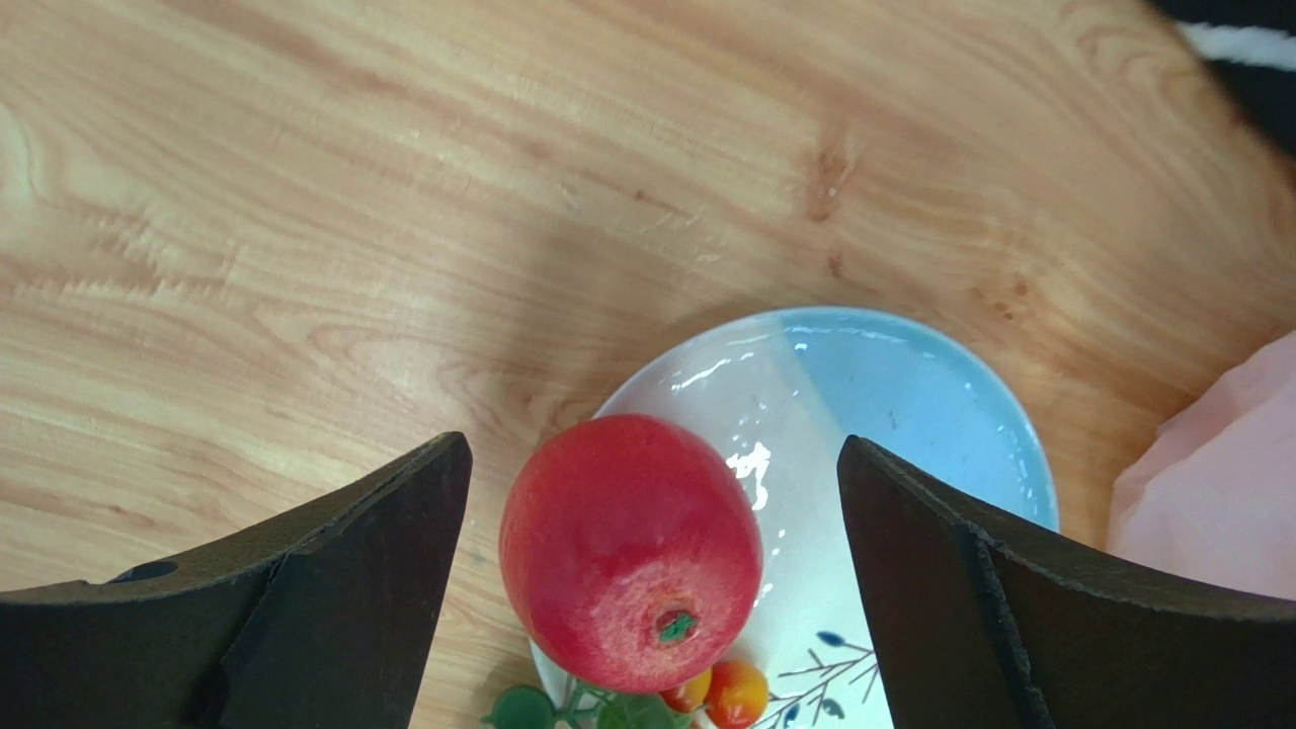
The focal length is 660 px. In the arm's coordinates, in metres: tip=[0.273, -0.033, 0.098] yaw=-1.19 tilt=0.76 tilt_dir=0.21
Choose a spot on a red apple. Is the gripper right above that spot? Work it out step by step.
Red apple: pixel (628, 533)
Where the gripper would land: (630, 417)
Gap right in the picture ≈ -0.004 m
Gap up in the picture ≈ -0.024 m
Picture right, in the arm's axes = (cos(yaw), sin(yaw)) = (cos(-1.19), sin(-1.19)) = (0.372, -0.928)
Picture up, in the arm's axes = (-sin(yaw), cos(yaw)) = (0.928, 0.372)
Move = gap right · picture right + gap up · picture up = -0.004 · (0.372, -0.928) + (-0.024) · (0.928, 0.372) = (-0.024, -0.005) m
Target = tip + move = (0.273, -0.033) + (-0.024, -0.005) = (0.249, -0.038) m
Length of the move = √((-0.024)² + (-0.005)²) = 0.025 m
Lined up (within 0.02 m)? 0.025 ≥ 0.02, so no
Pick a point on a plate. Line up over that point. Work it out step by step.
Plate: pixel (798, 378)
Where the gripper would land: (630, 417)
Gap right in the picture ≈ 0.066 m
Gap up in the picture ≈ 0.006 m
Picture right, in the arm's axes = (cos(yaw), sin(yaw)) = (cos(-1.19), sin(-1.19)) = (0.372, -0.928)
Picture up, in the arm's axes = (-sin(yaw), cos(yaw)) = (0.928, 0.372)
Move = gap right · picture right + gap up · picture up = 0.066 · (0.372, -0.928) + 0.006 · (0.928, 0.372) = (0.030, -0.059) m
Target = tip + move = (0.273, -0.033) + (0.030, -0.059) = (0.303, -0.092) m
Length of the move = √(0.030² + (-0.059)²) = 0.066 m
Lined up before the move (within 0.02 m)? 0.066 ≥ 0.02, so no
